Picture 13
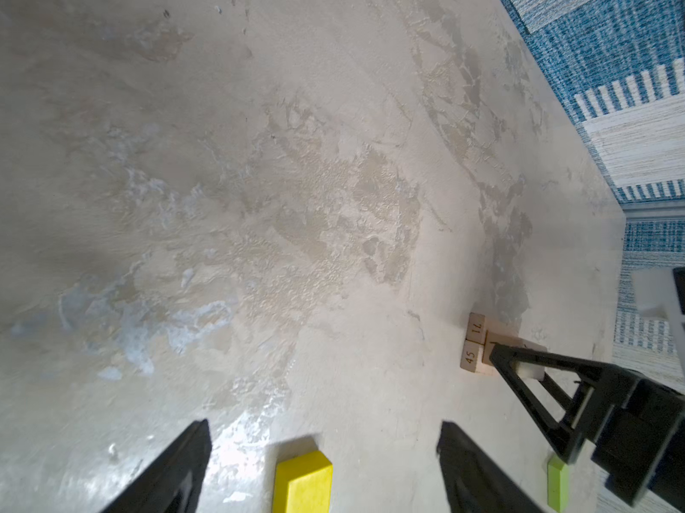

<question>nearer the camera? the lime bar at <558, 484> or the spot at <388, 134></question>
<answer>The spot at <388, 134>.</answer>
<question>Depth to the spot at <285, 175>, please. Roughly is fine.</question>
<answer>16 cm.</answer>
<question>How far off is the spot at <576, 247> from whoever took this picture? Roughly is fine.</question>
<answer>48 cm.</answer>
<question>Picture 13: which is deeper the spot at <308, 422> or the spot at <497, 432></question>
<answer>The spot at <497, 432>.</answer>
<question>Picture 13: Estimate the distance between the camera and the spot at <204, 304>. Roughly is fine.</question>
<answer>14 cm.</answer>
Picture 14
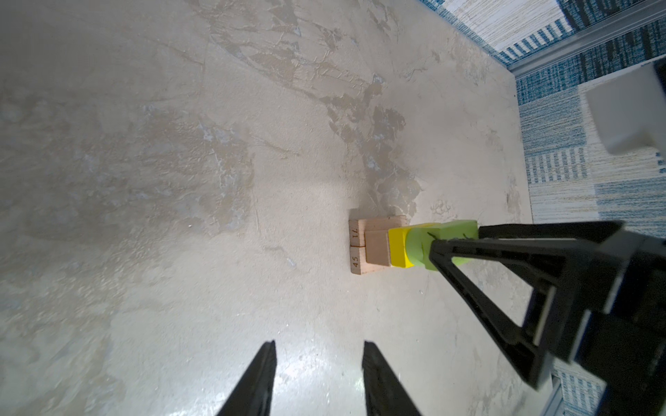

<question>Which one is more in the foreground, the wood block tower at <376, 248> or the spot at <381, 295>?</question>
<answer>The wood block tower at <376, 248>.</answer>
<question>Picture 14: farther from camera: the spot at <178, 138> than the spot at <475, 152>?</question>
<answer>No.</answer>
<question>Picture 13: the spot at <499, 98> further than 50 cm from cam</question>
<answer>No.</answer>
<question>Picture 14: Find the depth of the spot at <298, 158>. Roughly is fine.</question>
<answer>21 cm.</answer>
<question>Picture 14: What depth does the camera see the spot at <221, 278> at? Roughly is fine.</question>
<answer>17 cm.</answer>
